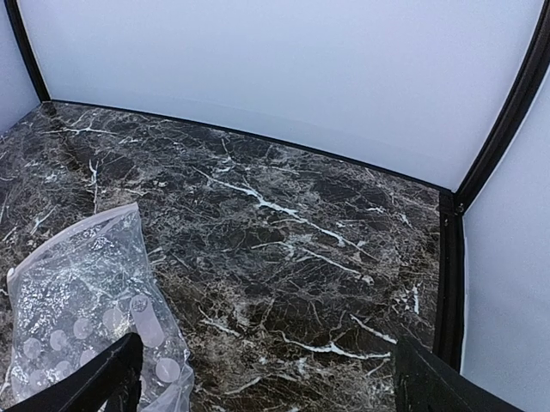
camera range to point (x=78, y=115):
63 cm
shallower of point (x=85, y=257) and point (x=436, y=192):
Point (x=85, y=257)
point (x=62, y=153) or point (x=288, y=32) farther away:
Point (x=62, y=153)
